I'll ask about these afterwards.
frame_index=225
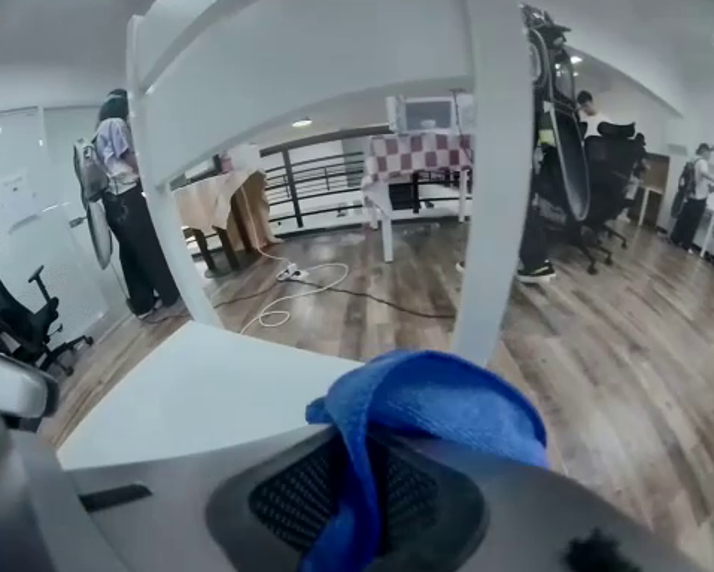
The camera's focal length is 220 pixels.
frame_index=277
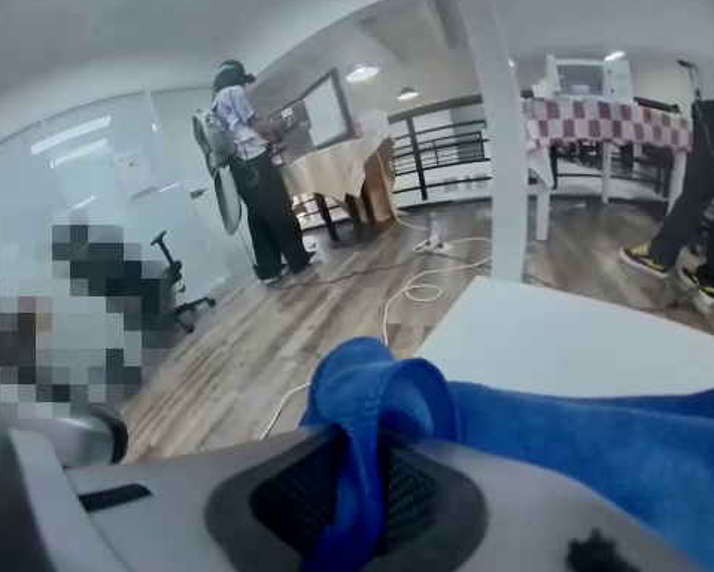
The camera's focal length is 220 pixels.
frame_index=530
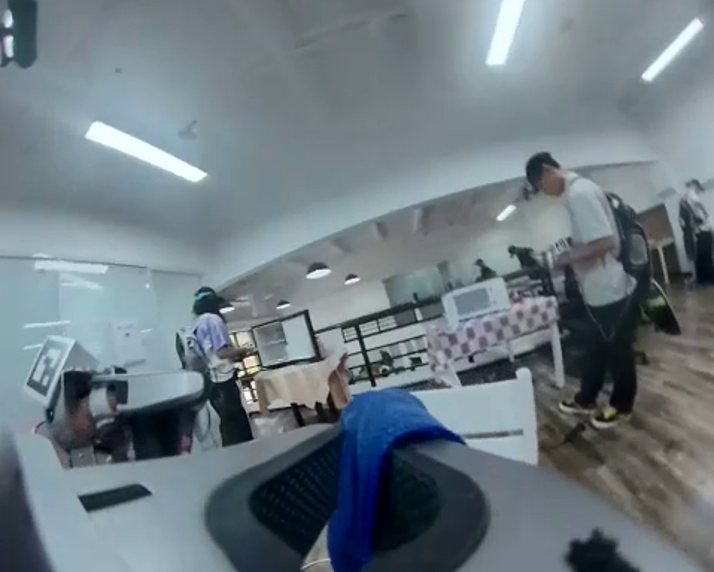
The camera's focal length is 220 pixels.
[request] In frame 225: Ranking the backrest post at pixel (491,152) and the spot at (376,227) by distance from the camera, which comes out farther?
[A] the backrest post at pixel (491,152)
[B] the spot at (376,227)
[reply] [B]
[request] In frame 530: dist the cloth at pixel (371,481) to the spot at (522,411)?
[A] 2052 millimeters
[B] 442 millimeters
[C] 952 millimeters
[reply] [B]
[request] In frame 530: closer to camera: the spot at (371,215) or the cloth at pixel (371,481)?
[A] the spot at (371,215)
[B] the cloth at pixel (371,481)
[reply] [B]
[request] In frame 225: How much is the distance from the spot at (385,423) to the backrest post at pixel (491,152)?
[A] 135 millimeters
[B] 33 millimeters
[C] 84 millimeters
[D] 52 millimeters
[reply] [A]
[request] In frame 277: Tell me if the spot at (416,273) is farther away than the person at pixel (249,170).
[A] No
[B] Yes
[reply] [A]
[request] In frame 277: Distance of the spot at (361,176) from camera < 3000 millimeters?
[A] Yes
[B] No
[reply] [A]
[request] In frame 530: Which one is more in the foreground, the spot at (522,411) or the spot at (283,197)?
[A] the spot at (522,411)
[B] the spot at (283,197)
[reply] [A]
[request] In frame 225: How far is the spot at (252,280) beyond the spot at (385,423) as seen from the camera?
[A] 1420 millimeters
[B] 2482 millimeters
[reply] [A]
